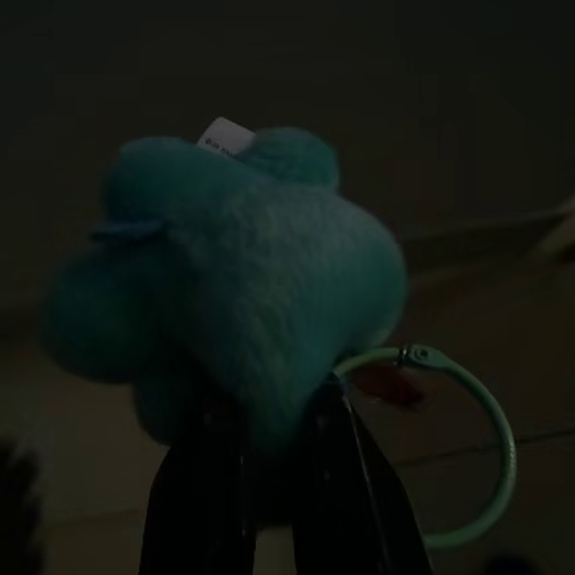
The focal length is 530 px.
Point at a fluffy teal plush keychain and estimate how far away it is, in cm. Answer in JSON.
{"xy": [231, 273], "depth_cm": 8.8}
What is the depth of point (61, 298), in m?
0.111
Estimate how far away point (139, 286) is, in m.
0.104
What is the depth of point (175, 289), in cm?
9.6
